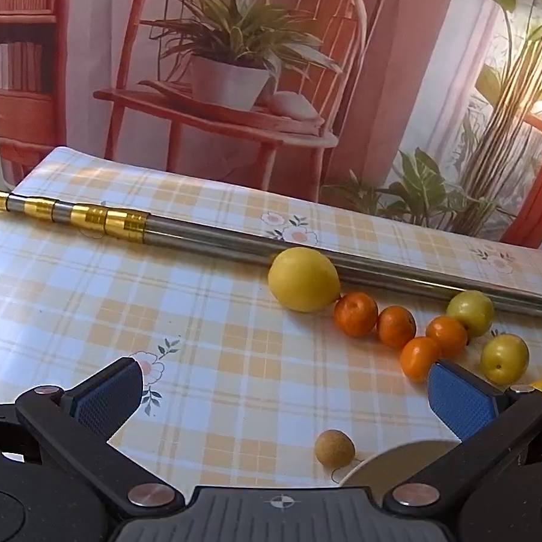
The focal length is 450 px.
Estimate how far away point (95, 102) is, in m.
0.779
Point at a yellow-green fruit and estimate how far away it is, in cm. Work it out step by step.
Position in the image: (303, 276)
Endpoints: (288, 249), (318, 309)
Size in the image = √((318 - 288)² + (309 - 249)²) = 67 px
Physical size ≈ 5.7 cm
Depth = focal length × physical size / size in the image = 450 × 5.7 / 67 = 38.3 cm
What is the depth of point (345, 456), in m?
0.281
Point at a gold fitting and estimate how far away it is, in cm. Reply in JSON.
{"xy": [36, 206], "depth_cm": 40.4}
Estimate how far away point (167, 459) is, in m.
0.270
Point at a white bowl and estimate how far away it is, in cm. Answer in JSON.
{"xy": [403, 461], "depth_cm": 27.9}
